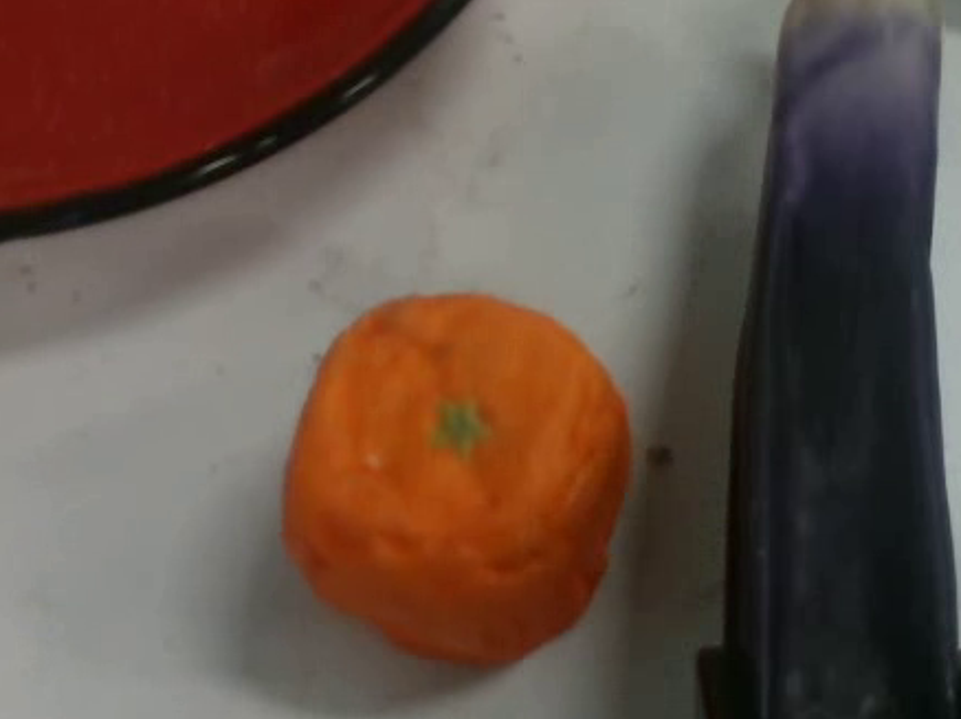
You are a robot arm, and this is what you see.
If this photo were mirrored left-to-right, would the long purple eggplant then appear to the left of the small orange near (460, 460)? yes
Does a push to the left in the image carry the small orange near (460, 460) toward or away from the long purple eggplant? away from
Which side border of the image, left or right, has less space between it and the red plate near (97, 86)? left
